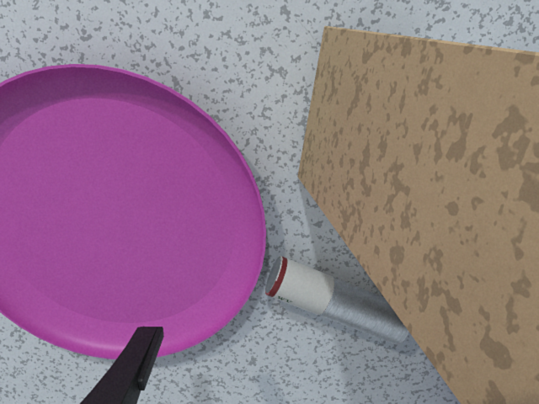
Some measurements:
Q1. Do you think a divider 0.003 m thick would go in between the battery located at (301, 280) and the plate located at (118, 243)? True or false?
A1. true

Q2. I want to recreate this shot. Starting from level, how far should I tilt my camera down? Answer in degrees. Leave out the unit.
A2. 67

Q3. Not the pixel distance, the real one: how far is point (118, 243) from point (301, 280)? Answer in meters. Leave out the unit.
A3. 0.083

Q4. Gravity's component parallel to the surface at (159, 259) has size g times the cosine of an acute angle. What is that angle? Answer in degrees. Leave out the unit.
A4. 90

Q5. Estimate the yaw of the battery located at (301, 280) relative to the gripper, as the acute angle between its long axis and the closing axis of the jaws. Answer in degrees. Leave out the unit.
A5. 23

